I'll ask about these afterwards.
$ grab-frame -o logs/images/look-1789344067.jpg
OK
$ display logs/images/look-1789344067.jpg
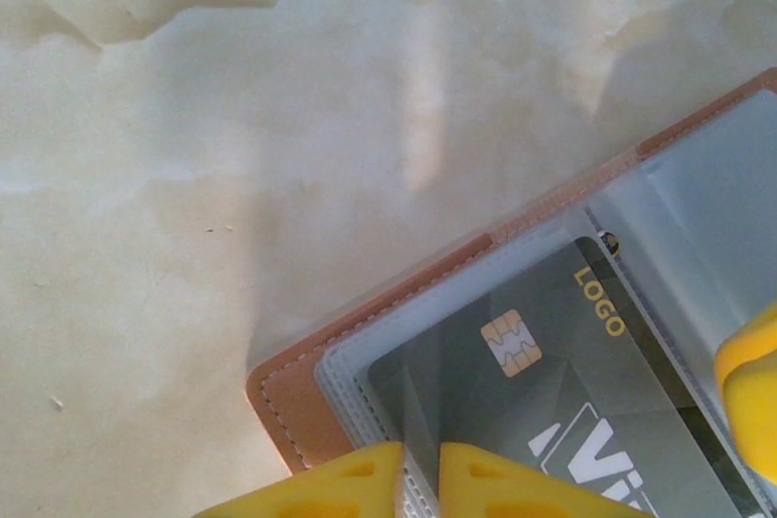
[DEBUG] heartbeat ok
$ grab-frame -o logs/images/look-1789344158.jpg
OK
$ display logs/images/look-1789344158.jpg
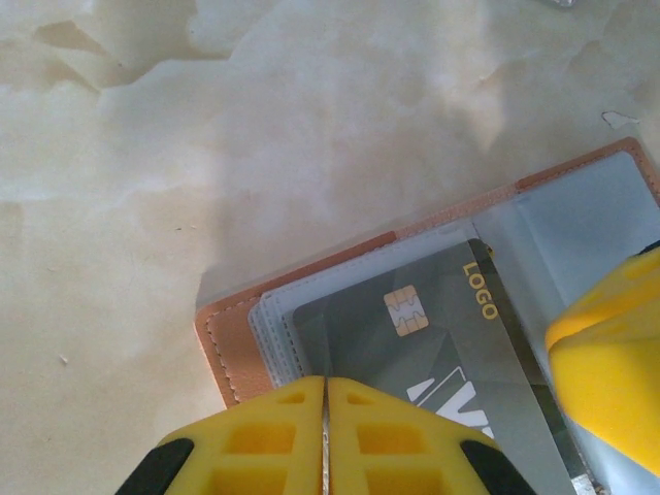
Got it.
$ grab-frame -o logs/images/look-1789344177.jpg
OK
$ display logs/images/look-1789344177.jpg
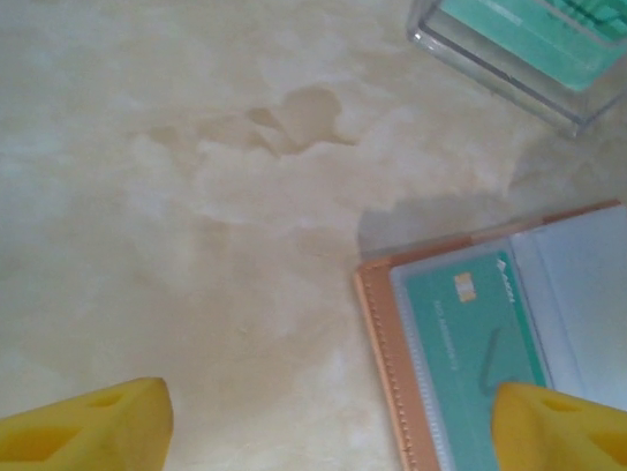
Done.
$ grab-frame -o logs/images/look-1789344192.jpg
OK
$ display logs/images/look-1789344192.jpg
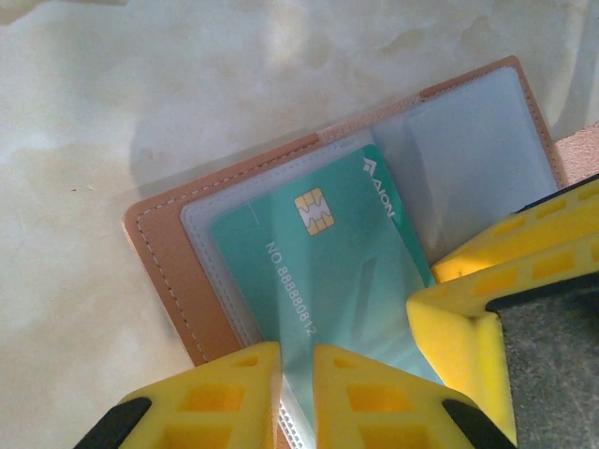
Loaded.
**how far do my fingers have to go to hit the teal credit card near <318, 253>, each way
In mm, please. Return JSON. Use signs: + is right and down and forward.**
{"right_mm": 6, "down_mm": -22, "forward_mm": 17}

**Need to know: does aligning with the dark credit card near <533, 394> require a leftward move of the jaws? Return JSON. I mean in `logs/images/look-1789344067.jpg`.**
{"result": false}

